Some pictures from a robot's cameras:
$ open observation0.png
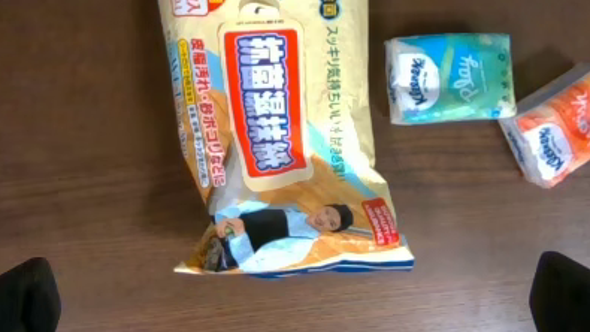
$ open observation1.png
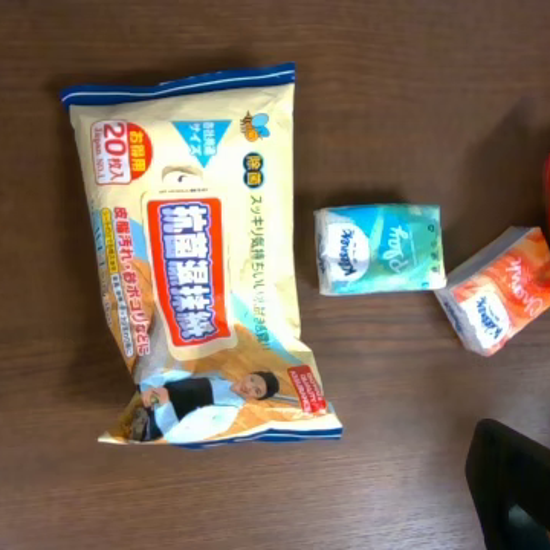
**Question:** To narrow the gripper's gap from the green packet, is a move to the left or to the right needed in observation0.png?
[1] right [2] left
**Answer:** 1

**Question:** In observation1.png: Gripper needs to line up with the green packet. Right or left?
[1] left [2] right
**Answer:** 2

